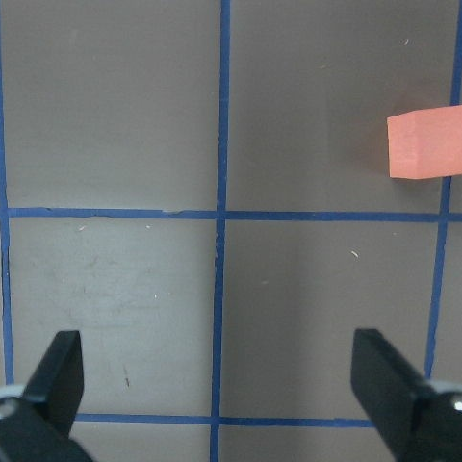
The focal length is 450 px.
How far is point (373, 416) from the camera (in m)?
0.127
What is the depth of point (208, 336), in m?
0.509
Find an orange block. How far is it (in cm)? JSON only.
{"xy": [431, 141], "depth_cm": 41.5}
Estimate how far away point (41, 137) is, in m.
0.481
